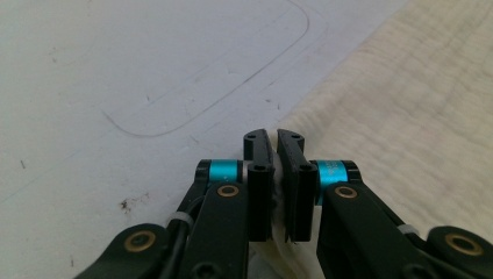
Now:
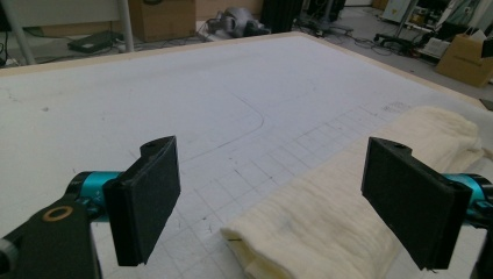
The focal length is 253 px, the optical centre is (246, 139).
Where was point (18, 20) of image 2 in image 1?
out of view
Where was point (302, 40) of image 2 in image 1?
out of view
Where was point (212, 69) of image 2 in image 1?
out of view
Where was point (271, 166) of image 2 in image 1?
[338, 105]
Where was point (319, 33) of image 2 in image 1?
out of view
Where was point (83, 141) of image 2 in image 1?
[30, 106]
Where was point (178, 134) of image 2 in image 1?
[176, 68]
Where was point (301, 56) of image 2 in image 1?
out of view
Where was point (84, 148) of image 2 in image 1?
[34, 119]
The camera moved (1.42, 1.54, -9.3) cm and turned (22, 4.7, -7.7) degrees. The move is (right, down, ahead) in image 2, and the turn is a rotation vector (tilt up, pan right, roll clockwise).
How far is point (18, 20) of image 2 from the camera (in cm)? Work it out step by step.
Same point in image 1: out of view, so can't triangulate
Depth by eye ≈ 133.0 cm
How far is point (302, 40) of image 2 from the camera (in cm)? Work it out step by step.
Same point in image 1: out of view, so can't triangulate
Depth by eye ≈ 56.6 cm
